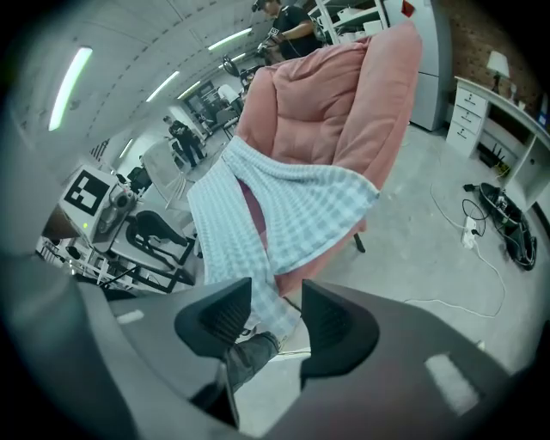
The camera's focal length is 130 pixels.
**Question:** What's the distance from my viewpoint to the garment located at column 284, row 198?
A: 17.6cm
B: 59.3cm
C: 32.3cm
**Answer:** C: 32.3cm

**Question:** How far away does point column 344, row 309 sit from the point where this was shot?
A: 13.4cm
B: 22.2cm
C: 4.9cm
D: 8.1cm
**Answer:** C: 4.9cm

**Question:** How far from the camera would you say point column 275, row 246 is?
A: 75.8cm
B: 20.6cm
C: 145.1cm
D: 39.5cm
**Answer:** B: 20.6cm

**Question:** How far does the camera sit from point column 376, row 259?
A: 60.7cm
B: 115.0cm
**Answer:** A: 60.7cm

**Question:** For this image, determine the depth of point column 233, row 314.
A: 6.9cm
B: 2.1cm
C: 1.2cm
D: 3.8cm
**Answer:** A: 6.9cm

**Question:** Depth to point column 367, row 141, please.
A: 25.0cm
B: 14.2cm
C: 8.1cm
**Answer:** B: 14.2cm

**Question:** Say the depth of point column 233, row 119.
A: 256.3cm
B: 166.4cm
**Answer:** A: 256.3cm

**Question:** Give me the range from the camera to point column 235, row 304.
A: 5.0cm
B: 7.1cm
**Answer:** B: 7.1cm

